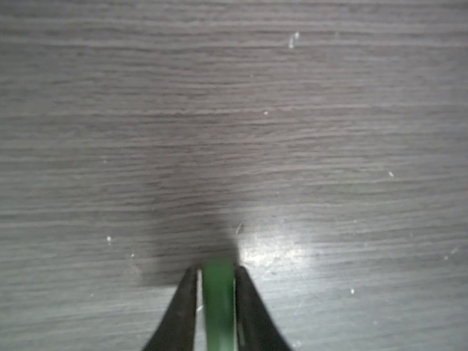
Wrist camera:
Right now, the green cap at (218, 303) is 0.011 m from the gripper tips.
